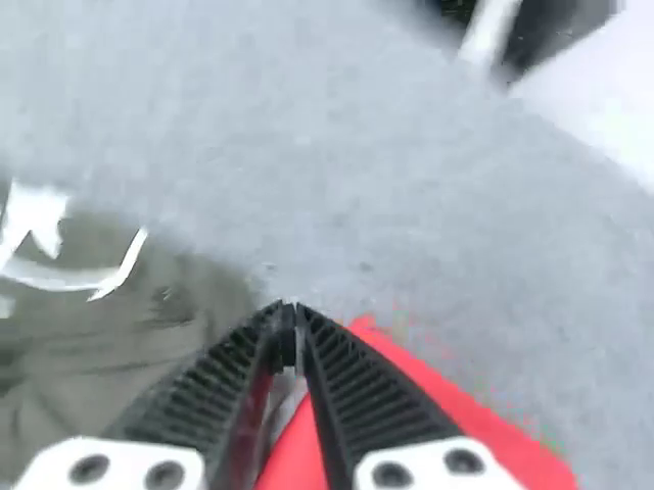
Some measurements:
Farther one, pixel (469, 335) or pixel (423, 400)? Pixel (469, 335).
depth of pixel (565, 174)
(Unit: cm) About 33.5 cm.
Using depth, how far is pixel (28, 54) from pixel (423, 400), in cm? About 27.1 cm.
